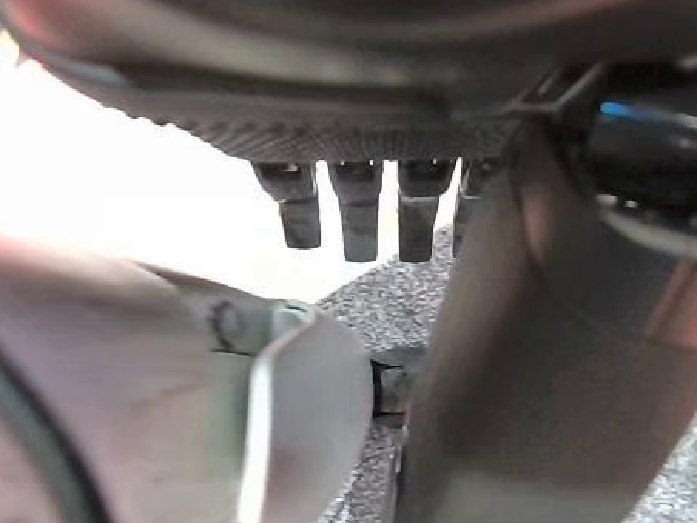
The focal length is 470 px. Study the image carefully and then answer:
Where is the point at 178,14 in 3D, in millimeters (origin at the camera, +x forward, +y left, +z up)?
(51, 18, 26)

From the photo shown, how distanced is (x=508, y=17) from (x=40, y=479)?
90mm

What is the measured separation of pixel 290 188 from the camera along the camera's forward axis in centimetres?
14.0

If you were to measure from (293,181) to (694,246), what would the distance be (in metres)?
0.104

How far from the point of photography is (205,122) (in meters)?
0.072

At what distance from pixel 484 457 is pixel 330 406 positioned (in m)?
0.078

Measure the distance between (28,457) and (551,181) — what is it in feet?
0.277

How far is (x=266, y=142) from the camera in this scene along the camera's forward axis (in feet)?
0.267

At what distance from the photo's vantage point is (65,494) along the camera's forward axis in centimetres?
7.6

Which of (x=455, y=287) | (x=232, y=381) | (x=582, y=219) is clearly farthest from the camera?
(x=232, y=381)

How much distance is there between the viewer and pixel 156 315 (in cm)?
10.4

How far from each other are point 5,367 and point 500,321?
0.075 metres

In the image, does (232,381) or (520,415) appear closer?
(520,415)

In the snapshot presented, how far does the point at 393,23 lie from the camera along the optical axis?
5.0cm

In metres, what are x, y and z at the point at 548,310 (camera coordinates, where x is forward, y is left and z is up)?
(0.054, -0.024, -0.006)

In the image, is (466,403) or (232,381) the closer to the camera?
(466,403)

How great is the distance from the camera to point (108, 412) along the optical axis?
0.284 feet

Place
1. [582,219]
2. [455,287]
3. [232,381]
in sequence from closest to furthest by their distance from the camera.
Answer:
1. [582,219]
2. [455,287]
3. [232,381]

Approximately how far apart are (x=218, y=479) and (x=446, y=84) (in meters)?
0.095

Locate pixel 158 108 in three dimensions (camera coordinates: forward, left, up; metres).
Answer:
(0.066, 0.026, 0.021)

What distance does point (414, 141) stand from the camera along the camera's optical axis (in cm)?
7.2

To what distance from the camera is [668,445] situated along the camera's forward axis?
0.060 m

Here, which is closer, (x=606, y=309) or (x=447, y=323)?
(x=606, y=309)
